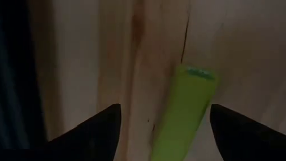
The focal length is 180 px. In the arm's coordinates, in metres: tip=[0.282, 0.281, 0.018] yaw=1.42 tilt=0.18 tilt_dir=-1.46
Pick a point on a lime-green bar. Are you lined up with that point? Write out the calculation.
Lime-green bar: at (182, 118)
Going straight down, the gripper lands at: (170, 112)
Error right in the image ≈ 0.007 m
Error up in the image ≈ -0.002 m
Image right, in the arm's axes = (cos(yaw), sin(yaw)) = (cos(1.42), sin(1.42)) = (0.150, 0.989)
Image up, in the arm's axes = (-sin(yaw), cos(yaw)) = (-0.989, 0.150)
Move = error right × image right + error up × image up = 0.007 × (0.150, 0.989) + (-0.002) × (-0.989, 0.150) = (0.003, 0.007) m
New position = tip + move = (0.282, 0.281) + (0.003, 0.007) = (0.285, 0.288) m
Length of the move = √(0.003² + 0.007²) = 0.008 m
Lined up (within 0.02 m)? 0.008 < 0.02, so yes
